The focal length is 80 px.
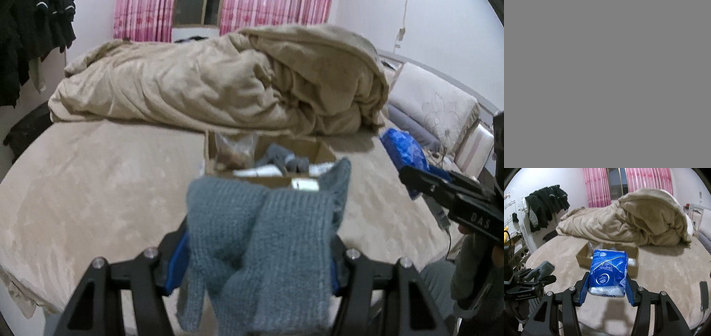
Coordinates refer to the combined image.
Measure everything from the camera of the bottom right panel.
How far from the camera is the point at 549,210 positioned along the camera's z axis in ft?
3.751

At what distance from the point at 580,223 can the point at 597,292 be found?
0.628m

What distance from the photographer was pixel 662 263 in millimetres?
319

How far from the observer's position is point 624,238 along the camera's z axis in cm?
47.5

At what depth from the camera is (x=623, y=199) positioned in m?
0.411

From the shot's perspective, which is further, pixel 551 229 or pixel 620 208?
pixel 551 229

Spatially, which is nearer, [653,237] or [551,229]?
[653,237]

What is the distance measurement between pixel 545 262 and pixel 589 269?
229mm

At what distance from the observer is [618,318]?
0.172 m

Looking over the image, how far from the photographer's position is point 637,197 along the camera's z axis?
29.0 cm

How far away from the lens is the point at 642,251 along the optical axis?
1.371ft

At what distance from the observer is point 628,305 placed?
0.202m

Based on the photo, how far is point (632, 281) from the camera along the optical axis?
9.3 centimetres

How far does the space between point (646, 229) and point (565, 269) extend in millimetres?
486

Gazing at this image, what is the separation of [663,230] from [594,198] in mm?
2941

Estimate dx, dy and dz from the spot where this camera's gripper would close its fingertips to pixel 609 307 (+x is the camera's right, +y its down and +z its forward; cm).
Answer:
(0.7, 13.3, 7.7)

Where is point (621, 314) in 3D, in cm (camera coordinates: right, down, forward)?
(4.6, 18.1, 18.2)

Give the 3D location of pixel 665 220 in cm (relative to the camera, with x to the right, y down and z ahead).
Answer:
(29.0, -16.2, 29.0)

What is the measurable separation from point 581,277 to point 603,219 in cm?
36.8

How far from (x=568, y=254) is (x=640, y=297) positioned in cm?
48.2

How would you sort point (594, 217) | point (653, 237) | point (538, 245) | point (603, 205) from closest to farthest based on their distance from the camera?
point (653, 237) < point (594, 217) < point (538, 245) < point (603, 205)

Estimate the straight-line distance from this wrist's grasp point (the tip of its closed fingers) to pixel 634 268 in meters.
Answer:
0.162

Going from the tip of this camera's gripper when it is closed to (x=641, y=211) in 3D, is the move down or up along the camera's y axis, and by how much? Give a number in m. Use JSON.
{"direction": "up", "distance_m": 0.235}

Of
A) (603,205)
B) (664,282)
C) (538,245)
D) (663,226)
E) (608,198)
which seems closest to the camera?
(664,282)

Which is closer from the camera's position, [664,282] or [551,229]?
[664,282]

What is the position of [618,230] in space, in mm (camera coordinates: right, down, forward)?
(71, -135, 465)

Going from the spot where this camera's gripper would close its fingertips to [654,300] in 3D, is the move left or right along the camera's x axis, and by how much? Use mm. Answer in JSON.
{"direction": "right", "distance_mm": 48}
